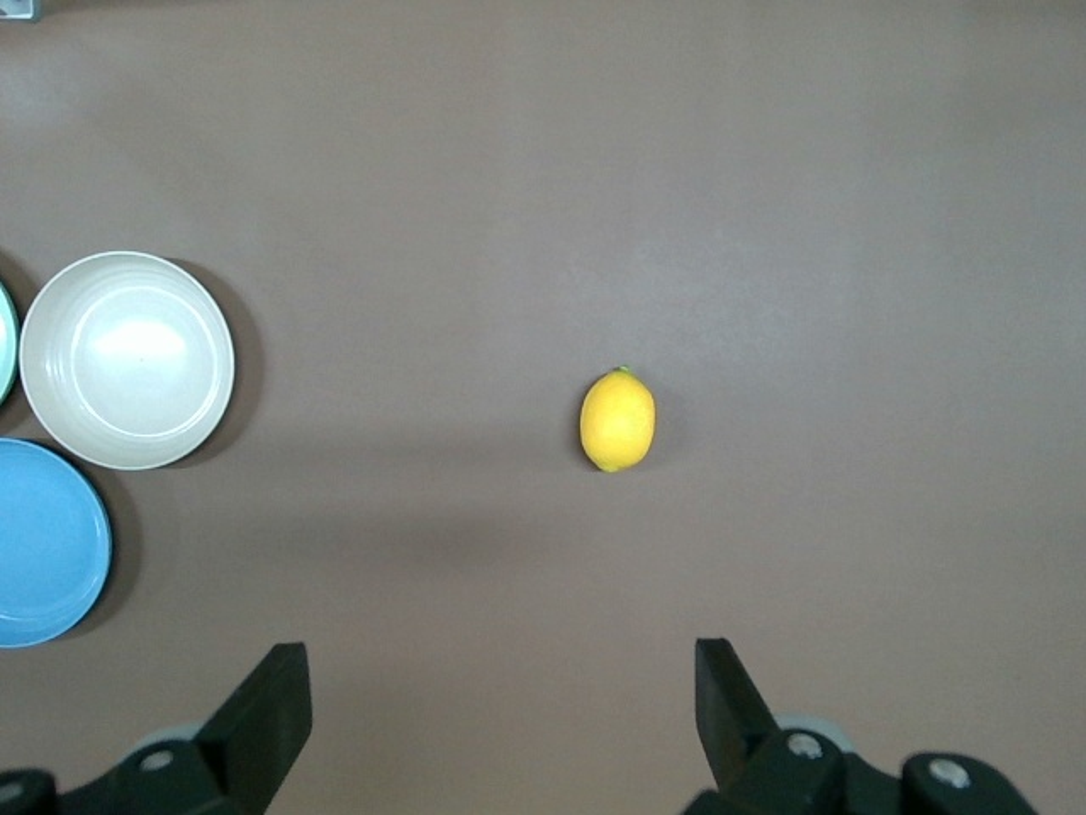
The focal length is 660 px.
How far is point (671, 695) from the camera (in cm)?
62.4
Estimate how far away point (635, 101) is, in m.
0.59
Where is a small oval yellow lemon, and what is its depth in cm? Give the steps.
Pixel: (618, 420)
Opposite edges: (617, 367), (617, 471)
Apparent size = 471 − 367 = 104 px
Physical size ≈ 8.9 cm
Depth = focal length × physical size / apparent size = 660 × 8.9 / 104 = 56.5 cm
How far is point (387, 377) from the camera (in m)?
0.61
